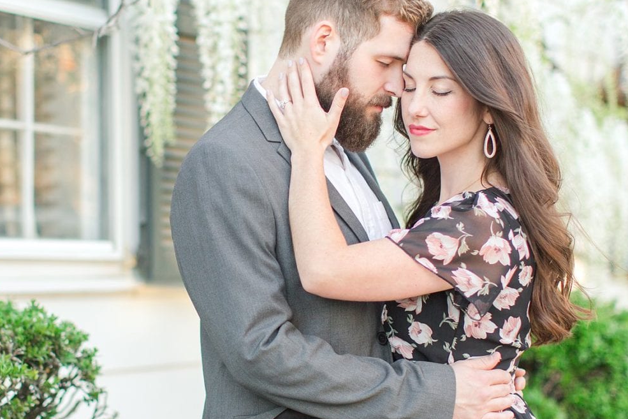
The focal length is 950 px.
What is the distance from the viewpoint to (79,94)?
3.58 metres

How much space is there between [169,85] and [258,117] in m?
1.52

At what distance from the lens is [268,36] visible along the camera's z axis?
374cm

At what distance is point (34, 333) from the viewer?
94.5 inches

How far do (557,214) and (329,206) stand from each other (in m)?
0.54

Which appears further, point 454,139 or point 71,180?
point 71,180

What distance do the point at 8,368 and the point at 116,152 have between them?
1454 mm

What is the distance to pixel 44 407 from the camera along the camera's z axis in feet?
8.08

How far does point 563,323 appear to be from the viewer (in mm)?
2247

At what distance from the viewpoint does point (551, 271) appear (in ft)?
7.19

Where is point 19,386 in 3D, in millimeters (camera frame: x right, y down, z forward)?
(-751, 453, 2386)

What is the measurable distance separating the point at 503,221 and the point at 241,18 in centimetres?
193

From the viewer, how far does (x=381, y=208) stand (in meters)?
2.39

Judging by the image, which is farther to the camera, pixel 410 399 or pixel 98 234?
pixel 98 234

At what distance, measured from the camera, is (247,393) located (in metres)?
1.97

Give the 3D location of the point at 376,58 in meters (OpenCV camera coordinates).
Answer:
(0.14, -0.34, 2.17)

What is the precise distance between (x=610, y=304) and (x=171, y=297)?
6.60 ft

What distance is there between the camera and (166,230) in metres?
3.66

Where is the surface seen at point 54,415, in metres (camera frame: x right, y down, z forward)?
(-0.70, 0.56, 2.53)

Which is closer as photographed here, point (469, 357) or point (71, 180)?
point (469, 357)

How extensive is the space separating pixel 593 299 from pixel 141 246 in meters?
1.66
